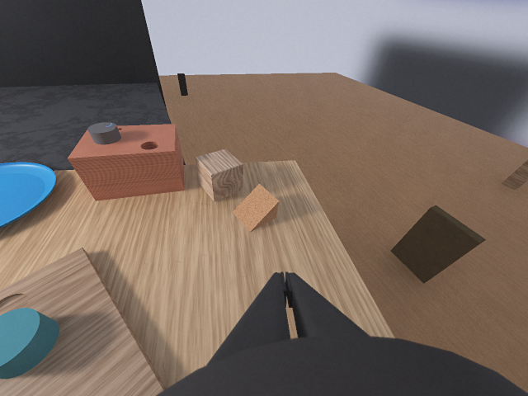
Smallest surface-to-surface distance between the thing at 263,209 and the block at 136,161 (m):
0.087
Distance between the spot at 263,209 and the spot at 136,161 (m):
0.174
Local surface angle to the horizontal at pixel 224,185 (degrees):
90
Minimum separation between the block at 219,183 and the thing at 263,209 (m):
0.030
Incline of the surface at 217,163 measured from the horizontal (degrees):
0
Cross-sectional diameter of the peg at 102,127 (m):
0.032
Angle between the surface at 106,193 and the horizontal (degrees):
90
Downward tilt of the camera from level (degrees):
43
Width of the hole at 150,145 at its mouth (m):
0.022
